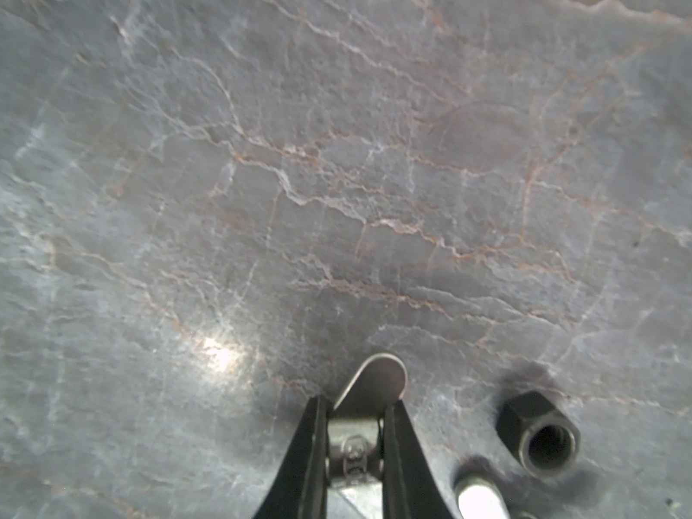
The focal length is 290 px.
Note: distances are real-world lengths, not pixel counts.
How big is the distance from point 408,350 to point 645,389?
0.295ft

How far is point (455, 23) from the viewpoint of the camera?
86 millimetres

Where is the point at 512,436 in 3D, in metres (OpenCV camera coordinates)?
(0.055, 0.054, 0.095)

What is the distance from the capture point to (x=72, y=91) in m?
0.085

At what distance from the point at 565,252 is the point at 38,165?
16.7 centimetres

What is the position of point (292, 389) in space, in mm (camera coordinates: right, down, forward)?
(-18, 40, 99)

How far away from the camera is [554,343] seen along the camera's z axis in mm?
100

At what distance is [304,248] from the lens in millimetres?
93

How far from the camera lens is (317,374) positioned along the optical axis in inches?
3.87

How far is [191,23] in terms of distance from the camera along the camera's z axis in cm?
8.3

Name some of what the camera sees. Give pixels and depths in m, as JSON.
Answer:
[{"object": "black nut", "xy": [538, 436], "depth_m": 0.096}, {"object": "silver wing nut", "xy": [376, 382], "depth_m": 0.096}]

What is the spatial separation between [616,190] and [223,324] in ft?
0.449

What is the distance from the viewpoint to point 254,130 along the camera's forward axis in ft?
0.288

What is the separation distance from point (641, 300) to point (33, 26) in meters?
0.207

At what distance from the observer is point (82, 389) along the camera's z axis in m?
0.096
